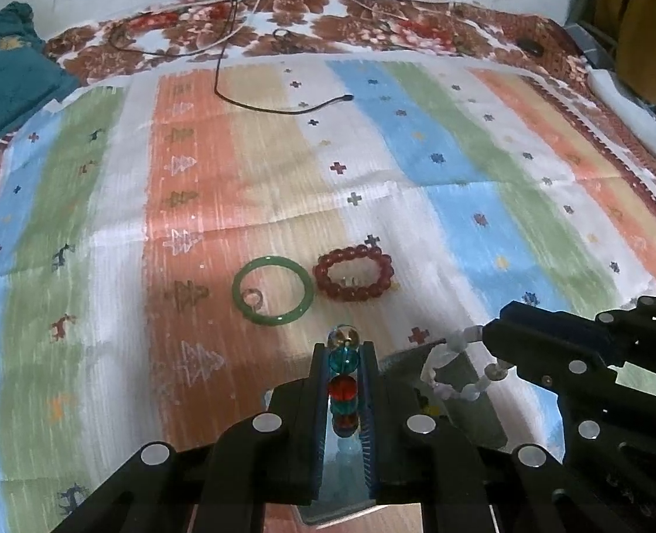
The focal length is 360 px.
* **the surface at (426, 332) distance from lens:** 12.2 inches.
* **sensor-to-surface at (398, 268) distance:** 13.8 inches.
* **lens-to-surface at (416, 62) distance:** 26.5 inches.
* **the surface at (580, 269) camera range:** 14.8 inches.
